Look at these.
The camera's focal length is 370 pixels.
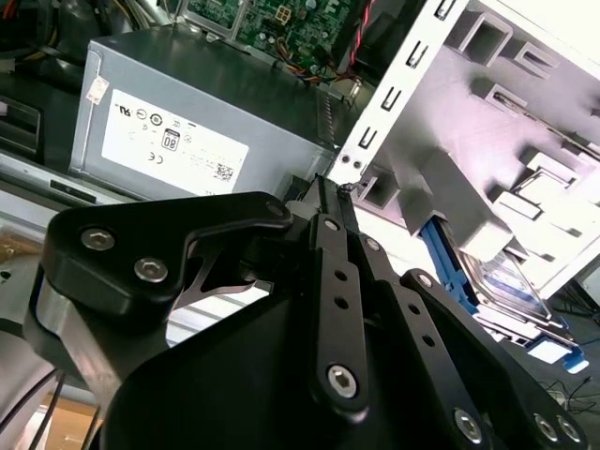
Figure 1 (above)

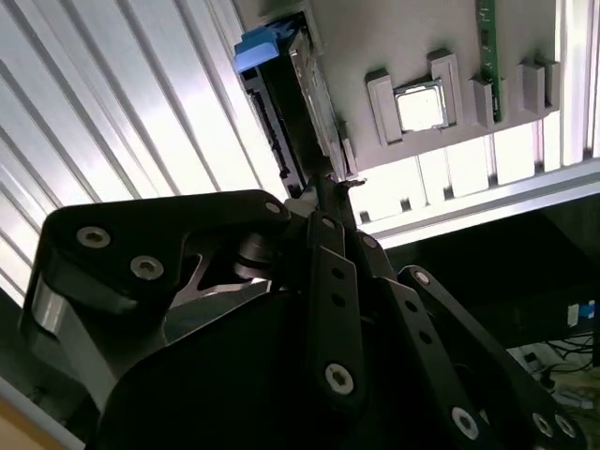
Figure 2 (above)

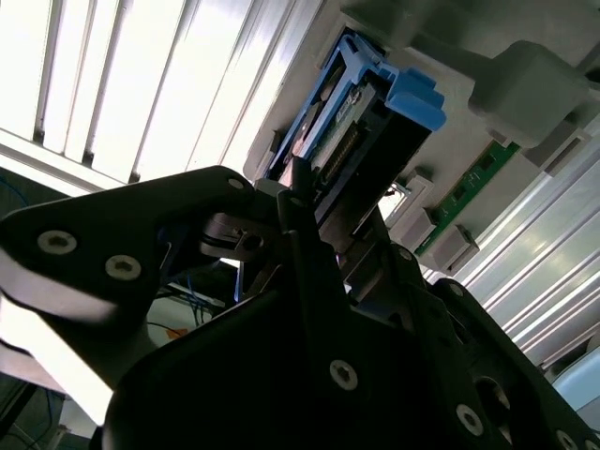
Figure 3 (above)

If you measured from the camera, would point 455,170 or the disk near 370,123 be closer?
disk near 370,123

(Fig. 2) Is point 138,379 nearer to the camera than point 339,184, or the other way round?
point 138,379

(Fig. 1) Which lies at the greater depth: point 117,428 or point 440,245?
point 440,245

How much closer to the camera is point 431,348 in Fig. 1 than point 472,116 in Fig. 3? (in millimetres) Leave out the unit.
187

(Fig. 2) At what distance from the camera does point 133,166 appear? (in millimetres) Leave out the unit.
333

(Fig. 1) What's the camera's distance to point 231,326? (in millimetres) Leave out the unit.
75

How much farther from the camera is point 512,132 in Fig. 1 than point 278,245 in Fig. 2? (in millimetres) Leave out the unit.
237

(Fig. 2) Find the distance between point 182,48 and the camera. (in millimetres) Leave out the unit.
280

